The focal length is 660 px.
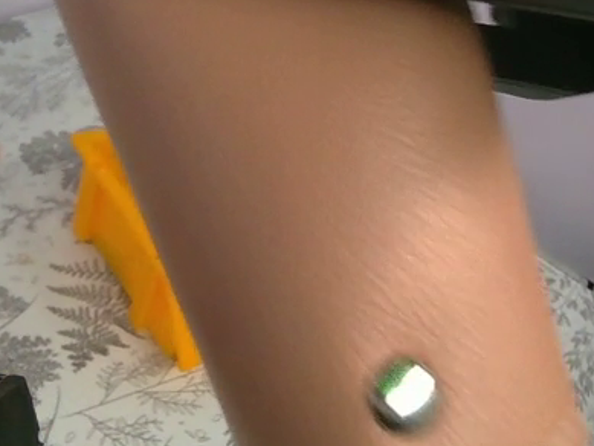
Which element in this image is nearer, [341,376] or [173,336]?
[341,376]

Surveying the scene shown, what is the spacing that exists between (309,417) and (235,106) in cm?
3.1

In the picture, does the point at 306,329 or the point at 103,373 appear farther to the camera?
the point at 103,373

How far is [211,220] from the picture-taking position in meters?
0.067

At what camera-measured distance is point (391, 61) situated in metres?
0.062

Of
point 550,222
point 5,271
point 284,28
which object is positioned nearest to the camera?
point 284,28

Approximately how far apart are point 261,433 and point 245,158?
0.092 ft

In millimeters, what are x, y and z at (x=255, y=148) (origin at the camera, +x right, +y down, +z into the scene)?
(-4, -7, 64)

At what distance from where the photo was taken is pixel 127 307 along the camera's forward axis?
1.602ft

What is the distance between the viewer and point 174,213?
2.75 inches

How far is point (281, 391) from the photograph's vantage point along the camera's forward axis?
6.7cm

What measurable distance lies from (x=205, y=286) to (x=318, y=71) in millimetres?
25

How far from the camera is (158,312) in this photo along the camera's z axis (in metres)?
0.451

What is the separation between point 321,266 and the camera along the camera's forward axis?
6.5cm

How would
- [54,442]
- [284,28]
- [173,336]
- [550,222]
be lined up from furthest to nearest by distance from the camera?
[550,222]
[173,336]
[54,442]
[284,28]

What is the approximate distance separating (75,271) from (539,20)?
42.9 centimetres

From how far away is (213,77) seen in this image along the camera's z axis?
63 mm

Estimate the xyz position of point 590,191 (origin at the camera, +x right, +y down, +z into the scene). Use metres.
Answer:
(0.332, -0.035, 0.729)

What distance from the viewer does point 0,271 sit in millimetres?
473

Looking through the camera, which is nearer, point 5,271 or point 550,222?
point 5,271

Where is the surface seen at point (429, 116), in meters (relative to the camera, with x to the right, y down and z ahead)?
(0.013, -0.010, 0.064)

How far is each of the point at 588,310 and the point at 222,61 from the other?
2.272 feet
